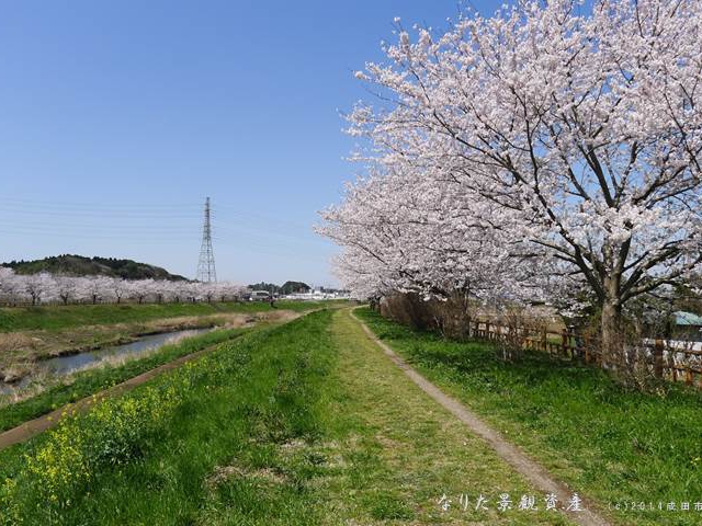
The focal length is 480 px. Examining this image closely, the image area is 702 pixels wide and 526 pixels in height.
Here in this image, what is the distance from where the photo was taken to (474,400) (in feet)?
32.4

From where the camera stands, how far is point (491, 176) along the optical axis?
36.9ft

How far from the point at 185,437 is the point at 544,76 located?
31.5ft

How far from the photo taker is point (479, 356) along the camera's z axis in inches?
613

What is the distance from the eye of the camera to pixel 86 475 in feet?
19.6

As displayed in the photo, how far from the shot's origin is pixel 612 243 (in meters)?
10.9

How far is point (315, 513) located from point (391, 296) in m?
31.2

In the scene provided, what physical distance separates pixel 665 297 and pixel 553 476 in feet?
34.7

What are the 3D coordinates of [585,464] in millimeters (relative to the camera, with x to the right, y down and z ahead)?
(2998, 2575, 6059)

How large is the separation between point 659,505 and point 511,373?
7302 millimetres

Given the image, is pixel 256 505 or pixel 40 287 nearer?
pixel 256 505

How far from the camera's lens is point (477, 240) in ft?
44.3

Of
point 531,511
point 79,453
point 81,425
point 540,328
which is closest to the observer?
point 531,511

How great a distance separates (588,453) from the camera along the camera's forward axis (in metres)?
6.43

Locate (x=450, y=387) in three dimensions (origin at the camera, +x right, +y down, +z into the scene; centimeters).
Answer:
(237, 297, 1134)

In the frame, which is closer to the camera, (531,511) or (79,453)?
(531,511)

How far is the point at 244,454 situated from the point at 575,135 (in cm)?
963

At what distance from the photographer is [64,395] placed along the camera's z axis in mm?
16304

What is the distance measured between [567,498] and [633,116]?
742cm

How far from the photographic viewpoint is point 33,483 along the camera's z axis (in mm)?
6020

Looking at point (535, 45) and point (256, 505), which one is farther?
point (535, 45)

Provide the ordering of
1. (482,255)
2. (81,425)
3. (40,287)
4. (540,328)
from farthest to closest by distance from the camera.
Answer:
(40,287)
(540,328)
(482,255)
(81,425)

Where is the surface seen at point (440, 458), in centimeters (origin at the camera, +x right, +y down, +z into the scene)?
(121, 265, 643)
